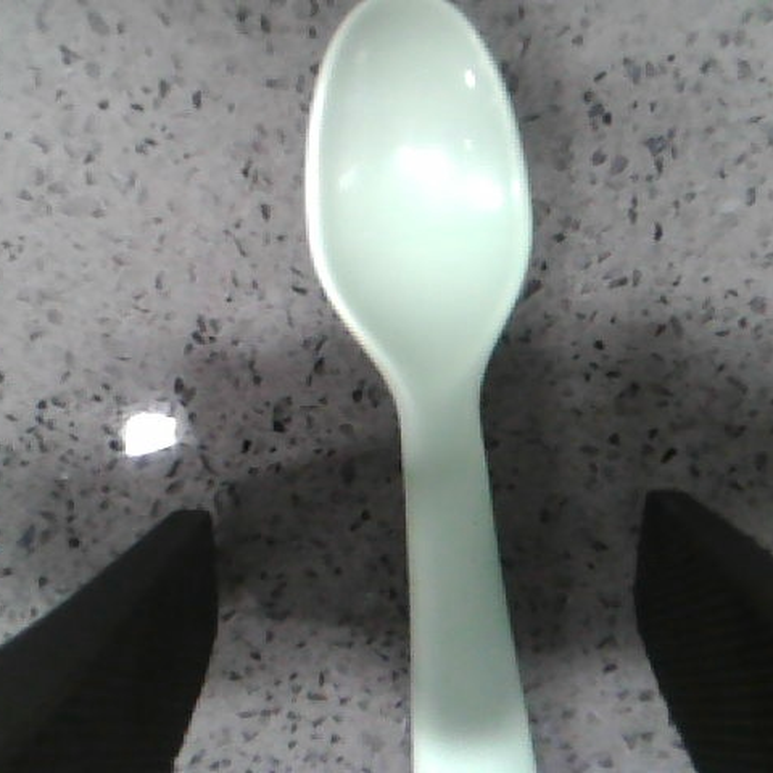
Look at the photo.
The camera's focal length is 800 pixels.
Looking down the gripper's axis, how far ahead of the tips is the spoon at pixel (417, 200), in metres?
Still 0.020 m.
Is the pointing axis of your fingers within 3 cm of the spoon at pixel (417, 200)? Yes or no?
no
